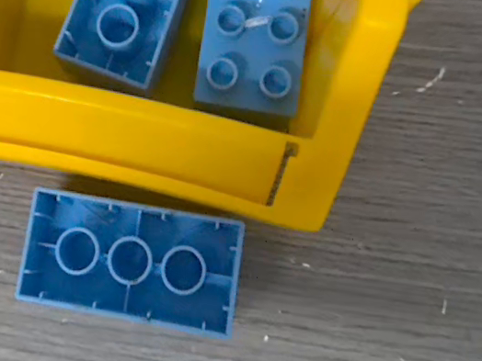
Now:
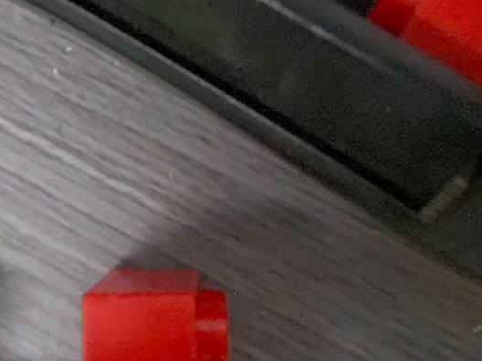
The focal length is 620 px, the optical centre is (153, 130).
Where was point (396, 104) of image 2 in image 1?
out of view
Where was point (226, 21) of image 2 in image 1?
out of view
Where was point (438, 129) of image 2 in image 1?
out of view
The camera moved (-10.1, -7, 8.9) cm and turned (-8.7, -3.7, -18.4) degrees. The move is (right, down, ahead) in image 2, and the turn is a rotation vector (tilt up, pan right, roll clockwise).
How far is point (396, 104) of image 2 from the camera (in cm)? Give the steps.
Match in image 1: out of view, so can't triangulate
Estimated depth ≈ 8.8 cm
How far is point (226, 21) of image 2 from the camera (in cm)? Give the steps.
Match in image 1: out of view, so can't triangulate
Estimated depth ≈ 9.3 cm
